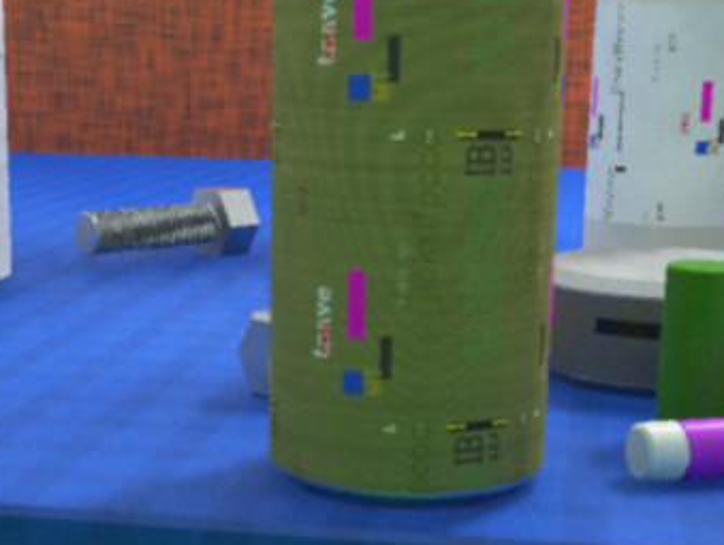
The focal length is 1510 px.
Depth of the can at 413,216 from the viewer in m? 0.322m
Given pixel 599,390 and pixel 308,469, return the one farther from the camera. Pixel 599,390
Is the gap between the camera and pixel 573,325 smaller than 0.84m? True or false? True
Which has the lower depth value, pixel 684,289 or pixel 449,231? Pixel 449,231
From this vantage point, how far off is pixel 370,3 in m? 0.317m
